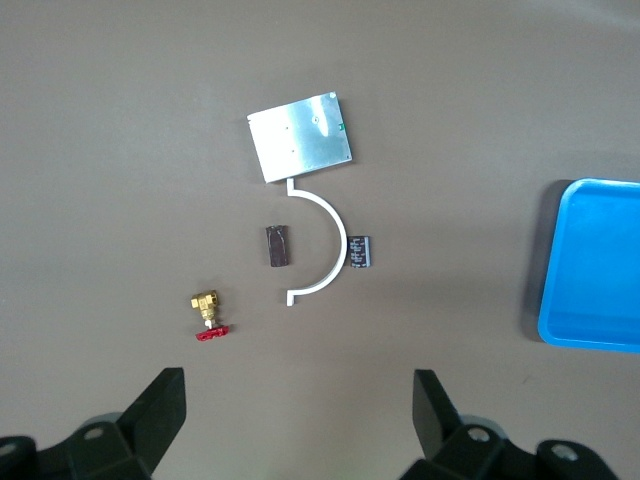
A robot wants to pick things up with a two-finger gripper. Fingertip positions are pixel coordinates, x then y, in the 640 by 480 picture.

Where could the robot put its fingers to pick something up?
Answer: [[199, 314], [223, 310]]

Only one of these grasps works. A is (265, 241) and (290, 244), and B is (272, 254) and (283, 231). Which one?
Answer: A

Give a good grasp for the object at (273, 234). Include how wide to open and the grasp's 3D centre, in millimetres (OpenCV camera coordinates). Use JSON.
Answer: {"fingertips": [[264, 246], [292, 243]], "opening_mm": 45, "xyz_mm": [-71, 1, 611]}

